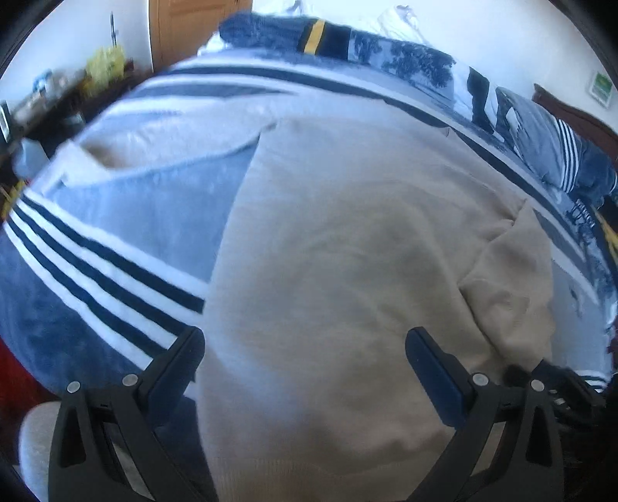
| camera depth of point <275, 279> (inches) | 7 |
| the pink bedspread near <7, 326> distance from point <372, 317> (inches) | No pink bedspread in this image |
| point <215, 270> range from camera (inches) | 7 |
